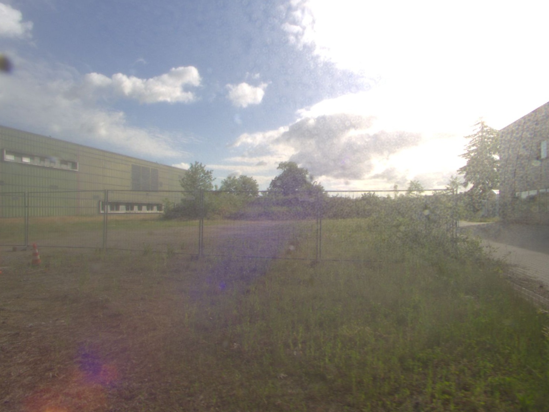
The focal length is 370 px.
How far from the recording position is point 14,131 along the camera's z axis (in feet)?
138

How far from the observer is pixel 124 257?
34.2 ft

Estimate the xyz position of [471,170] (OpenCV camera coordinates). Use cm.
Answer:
(4296, -746, 7906)

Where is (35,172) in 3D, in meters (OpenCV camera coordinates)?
(-28.91, -3.87, 44.82)

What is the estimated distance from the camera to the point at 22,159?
43.3 meters

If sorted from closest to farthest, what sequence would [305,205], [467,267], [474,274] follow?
[474,274] → [467,267] → [305,205]

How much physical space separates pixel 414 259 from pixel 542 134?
29.7 m

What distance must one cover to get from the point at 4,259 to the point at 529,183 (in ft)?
128

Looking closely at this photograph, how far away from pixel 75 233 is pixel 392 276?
741 inches

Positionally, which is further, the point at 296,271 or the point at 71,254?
the point at 71,254

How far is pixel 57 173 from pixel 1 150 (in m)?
7.85

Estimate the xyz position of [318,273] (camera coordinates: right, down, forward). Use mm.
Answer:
(990, 1457, 8171)

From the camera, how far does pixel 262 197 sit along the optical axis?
6590 cm

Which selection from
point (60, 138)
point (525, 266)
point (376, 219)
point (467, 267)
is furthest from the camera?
point (60, 138)

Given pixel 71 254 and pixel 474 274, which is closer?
pixel 474 274

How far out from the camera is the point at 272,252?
1150 cm

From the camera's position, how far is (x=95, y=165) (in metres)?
54.8

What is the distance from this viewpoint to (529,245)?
48.8 ft

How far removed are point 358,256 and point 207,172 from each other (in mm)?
44213

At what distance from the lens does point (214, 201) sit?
50860mm

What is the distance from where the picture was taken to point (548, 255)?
11.8m

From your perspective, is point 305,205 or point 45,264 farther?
point 305,205

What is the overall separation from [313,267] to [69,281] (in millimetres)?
5510
